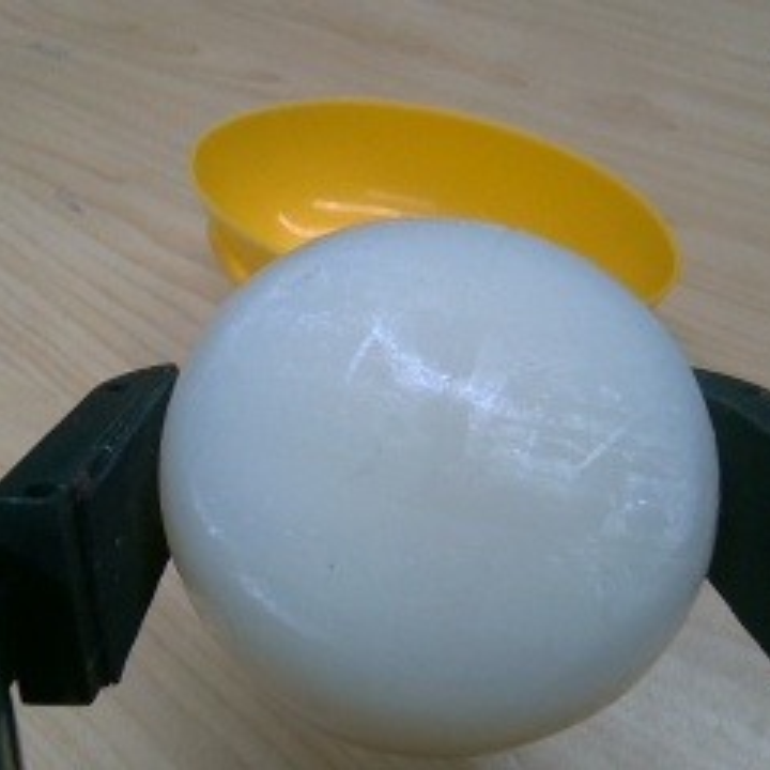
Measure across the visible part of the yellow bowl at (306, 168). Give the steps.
True size ≈ 11.5 cm
Edge pixels: (198, 184), (653, 209)
Apparent size = sqrt((653 - 198)^2 + (209 - 184)^2) = 456 px
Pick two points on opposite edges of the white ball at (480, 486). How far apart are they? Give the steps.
True size ≈ 6.3 cm
Edge pixels: (162, 486), (717, 486)
Apparent size = 717 - 162 = 555 px
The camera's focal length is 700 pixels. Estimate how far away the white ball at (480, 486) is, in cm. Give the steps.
Distance = focal length * true size / apparent size = 700 * 6.3 / 555 = 7.9 cm
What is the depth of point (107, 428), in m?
0.08
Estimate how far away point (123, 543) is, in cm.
7.6
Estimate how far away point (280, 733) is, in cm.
14.8
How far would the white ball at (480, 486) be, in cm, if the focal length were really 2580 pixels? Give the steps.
Distance = focal length * true size / apparent size = 2580 * 6.3 / 555 = 29.3 cm
